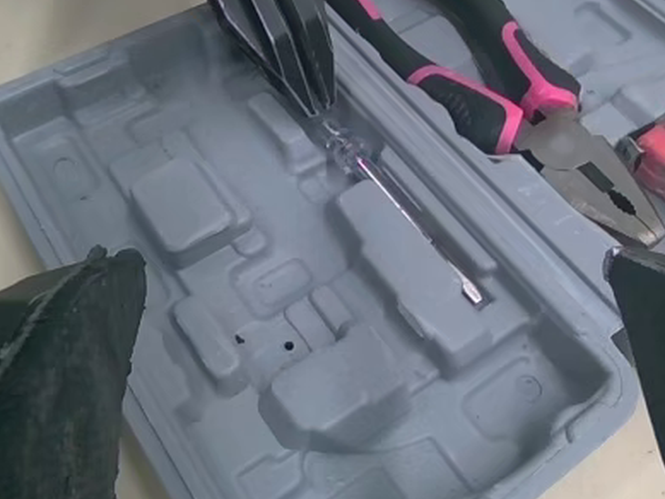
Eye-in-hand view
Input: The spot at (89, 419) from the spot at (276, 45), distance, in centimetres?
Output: 16.1
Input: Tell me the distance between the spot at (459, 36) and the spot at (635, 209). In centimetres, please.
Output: 9.5
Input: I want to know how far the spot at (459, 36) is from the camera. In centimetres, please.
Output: 25.6
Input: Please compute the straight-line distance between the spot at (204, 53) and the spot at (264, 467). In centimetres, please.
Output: 14.7
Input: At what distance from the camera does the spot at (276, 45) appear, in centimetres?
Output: 21.4
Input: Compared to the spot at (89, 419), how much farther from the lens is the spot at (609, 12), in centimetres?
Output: 18.3
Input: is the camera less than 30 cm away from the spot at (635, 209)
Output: Yes.
